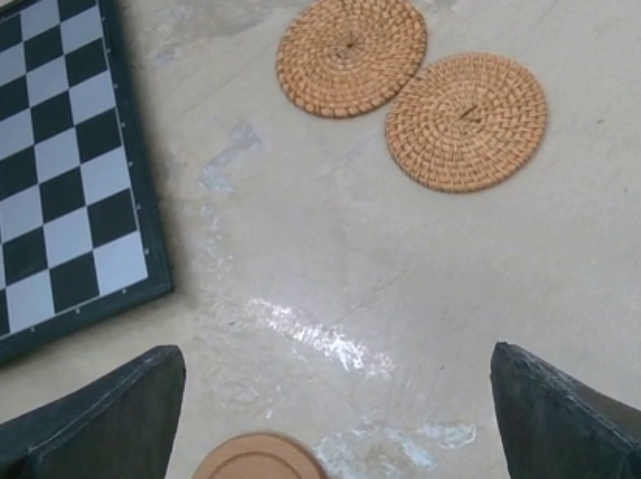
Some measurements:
[request] If the woven coaster seen at (467, 121) must leave the photo by the nearest side, which way does it travel, left or right?
(A) right
(B) left
[reply] (A)
[request] To tow the woven coaster seen at (467, 121) further from the centre of the photo, which side of it should the rope be tied to, right or left?
(A) left
(B) right
[reply] (B)
